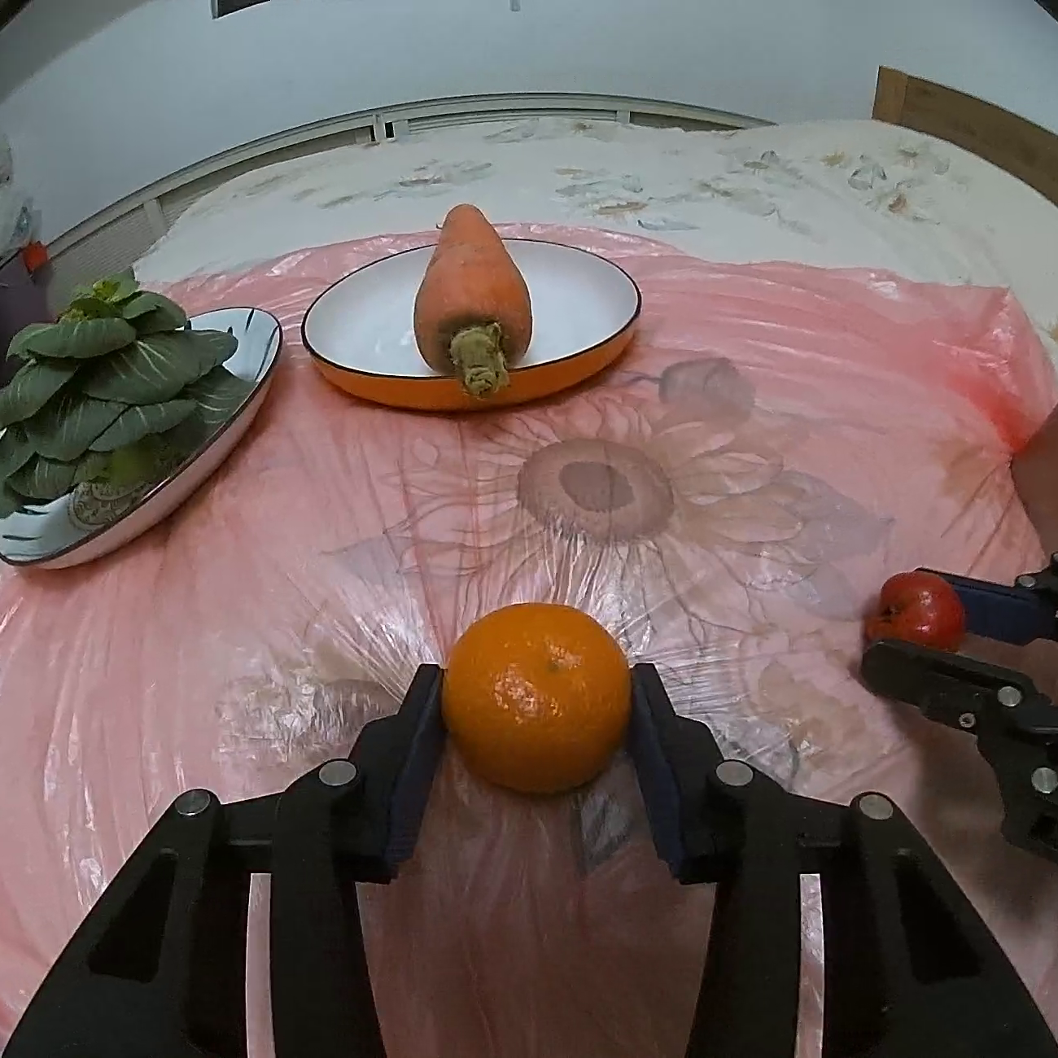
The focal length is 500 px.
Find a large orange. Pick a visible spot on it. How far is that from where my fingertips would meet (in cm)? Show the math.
Where the fingertips would meet: at (530, 679), depth ≈ 13.1 cm
Large orange: at (535, 681), depth ≈ 9.8 cm
Forward = object depth - fingertip depth = 9.8 - 13.1 = -3.3 cm
Right of the fingertips ≈ 0.1 cm
Down from the fingertips ≈ -0.8 cm
Distance = √(forward² + right² + down²) = √((-3.3)² + 0.1² + (-0.8)²) = 3.4 cm
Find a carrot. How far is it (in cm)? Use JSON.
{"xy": [472, 299], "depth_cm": 16.9}
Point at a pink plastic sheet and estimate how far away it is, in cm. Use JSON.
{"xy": [797, 435], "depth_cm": 18.3}
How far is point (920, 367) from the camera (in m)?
0.224
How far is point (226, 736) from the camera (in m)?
0.108
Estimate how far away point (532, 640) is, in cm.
10.3
